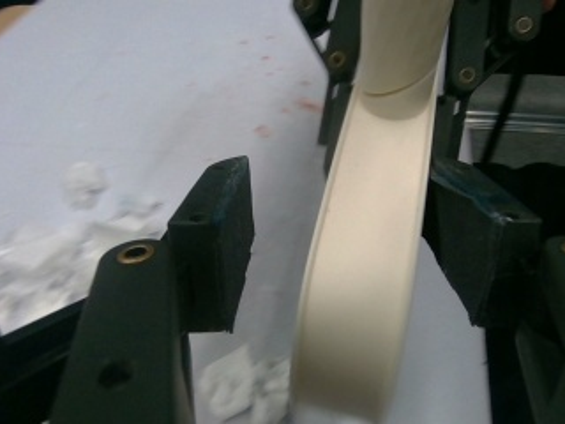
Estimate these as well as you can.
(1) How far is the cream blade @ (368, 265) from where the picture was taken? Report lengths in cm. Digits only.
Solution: 9
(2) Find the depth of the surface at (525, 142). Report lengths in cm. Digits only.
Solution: 124
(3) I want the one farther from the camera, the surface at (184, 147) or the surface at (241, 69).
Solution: surface at (241, 69)
